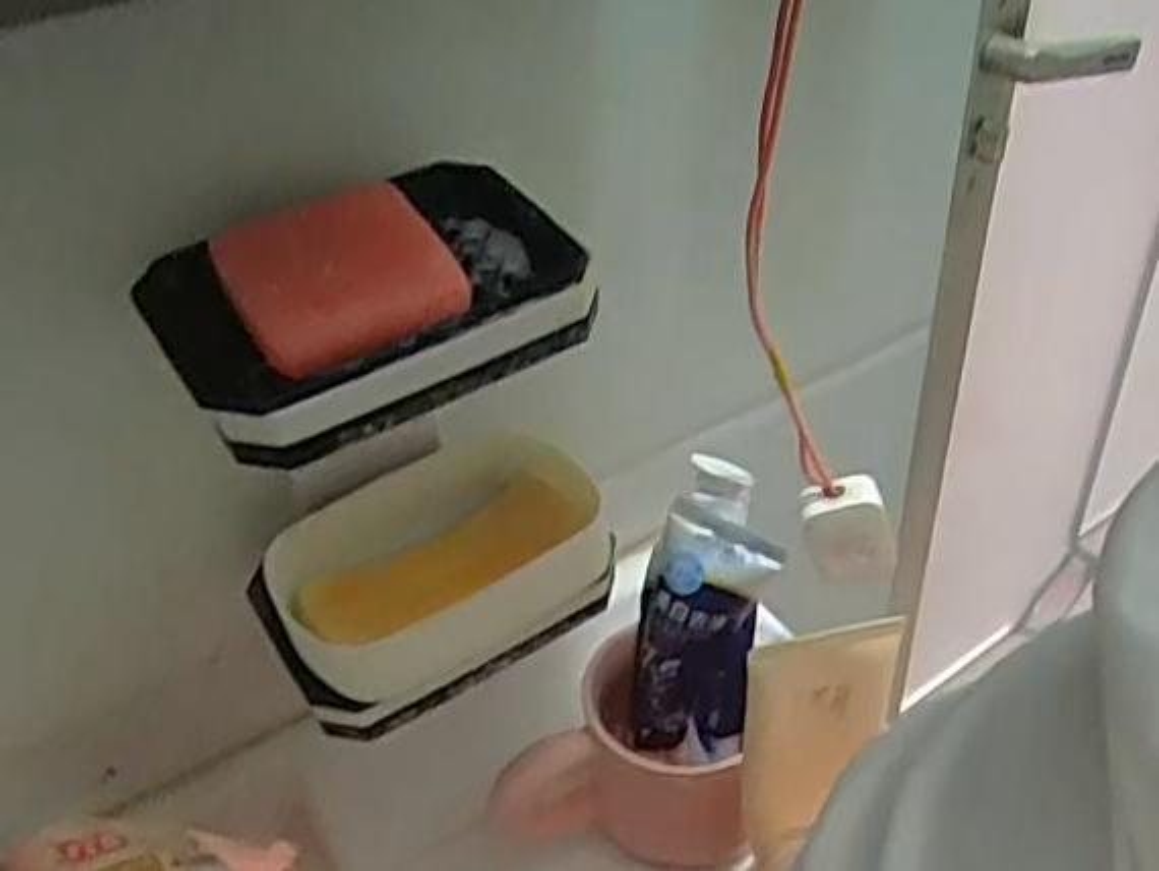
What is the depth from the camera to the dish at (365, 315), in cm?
38.1
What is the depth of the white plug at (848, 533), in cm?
55.1
